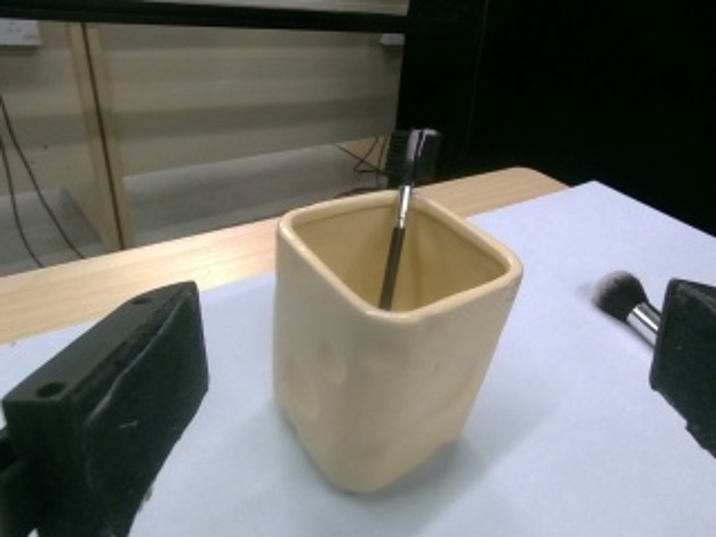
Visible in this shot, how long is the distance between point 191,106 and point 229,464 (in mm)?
1350

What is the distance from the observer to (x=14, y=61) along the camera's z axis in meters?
1.077

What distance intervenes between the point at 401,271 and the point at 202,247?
0.216 m

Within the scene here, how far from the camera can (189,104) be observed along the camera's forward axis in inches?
54.24

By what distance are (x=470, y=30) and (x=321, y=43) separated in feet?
1.638

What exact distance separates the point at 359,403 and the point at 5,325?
0.833 feet

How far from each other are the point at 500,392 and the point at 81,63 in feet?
4.164

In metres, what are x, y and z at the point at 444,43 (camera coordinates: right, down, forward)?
(0.228, -0.593, 1.268)

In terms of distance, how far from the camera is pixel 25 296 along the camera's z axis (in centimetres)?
33.2

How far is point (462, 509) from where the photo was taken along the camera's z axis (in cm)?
22.0

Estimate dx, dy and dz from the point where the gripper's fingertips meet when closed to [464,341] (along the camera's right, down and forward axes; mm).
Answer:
(26, 20, 70)

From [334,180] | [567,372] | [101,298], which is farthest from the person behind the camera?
[334,180]

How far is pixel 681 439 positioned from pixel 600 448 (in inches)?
2.13

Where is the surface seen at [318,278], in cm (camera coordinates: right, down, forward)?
(-1.4, 0.4, 17.3)

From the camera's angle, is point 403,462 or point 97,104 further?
point 97,104

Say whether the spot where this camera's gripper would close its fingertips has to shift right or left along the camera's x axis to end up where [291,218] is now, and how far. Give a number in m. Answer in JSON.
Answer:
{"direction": "left", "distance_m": 0.041}

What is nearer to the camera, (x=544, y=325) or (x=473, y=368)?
(x=473, y=368)

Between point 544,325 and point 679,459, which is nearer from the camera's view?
point 679,459

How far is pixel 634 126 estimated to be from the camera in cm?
101.2

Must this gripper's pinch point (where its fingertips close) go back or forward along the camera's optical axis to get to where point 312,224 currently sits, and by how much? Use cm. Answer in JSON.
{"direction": "forward", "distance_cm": 9.7}

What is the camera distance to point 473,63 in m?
1.322

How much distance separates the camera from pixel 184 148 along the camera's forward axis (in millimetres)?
1440

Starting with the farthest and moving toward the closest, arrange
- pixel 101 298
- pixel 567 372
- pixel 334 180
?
pixel 334 180 → pixel 101 298 → pixel 567 372

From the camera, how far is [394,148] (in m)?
0.230

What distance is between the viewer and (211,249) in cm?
40.3

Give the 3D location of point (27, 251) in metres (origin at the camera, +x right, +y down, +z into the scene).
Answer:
(-0.881, -0.045, 1.329)

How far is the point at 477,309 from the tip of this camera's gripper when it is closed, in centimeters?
7.1
